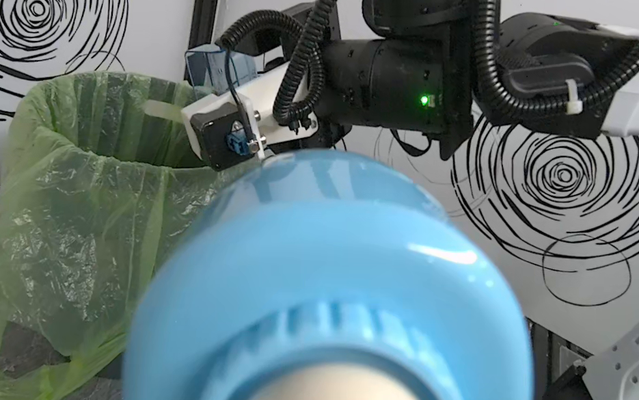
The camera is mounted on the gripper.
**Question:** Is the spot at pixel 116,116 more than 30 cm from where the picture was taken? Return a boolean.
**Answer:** true

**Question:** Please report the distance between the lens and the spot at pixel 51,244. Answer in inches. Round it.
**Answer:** Its depth is about 13 in.

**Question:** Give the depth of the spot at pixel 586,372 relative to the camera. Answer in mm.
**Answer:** Estimated at 457 mm.

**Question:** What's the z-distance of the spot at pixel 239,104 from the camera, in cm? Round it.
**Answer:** Maybe 29 cm.

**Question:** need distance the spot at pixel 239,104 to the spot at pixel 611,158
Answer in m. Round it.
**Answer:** I'd say 0.58 m.

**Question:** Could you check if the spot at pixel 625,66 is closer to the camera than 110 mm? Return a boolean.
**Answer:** false

